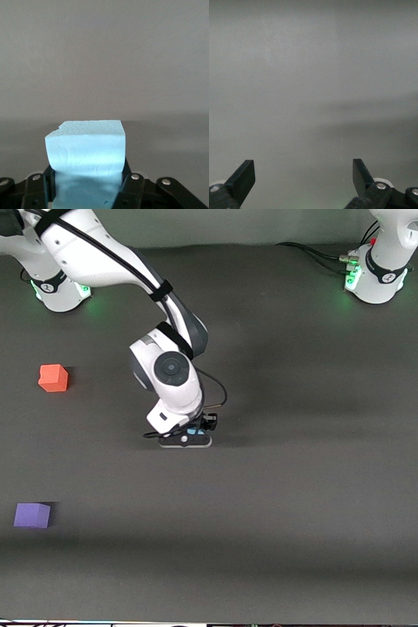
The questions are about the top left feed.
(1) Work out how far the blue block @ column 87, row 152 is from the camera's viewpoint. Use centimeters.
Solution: I'd estimate 13.4 cm.
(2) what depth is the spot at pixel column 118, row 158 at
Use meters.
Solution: 0.134 m, roughly.
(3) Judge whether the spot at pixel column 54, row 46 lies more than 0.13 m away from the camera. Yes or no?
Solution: yes
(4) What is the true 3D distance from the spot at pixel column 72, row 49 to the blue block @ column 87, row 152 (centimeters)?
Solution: Approximately 13.2 cm.
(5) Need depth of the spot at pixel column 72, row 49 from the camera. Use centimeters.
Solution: About 20.7 cm.
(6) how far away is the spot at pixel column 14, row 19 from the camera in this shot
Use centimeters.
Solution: That's 20.2 cm.
